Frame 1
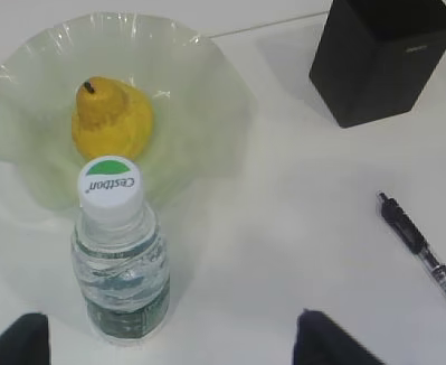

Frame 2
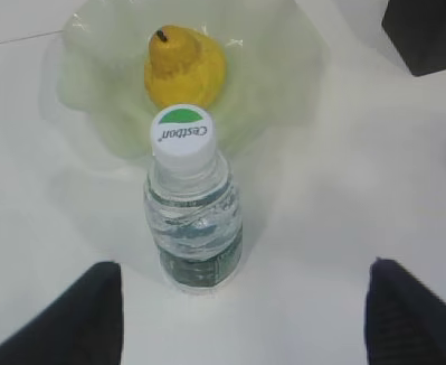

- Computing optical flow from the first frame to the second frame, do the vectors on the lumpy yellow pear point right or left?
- Right.
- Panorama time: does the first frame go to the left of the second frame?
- No.
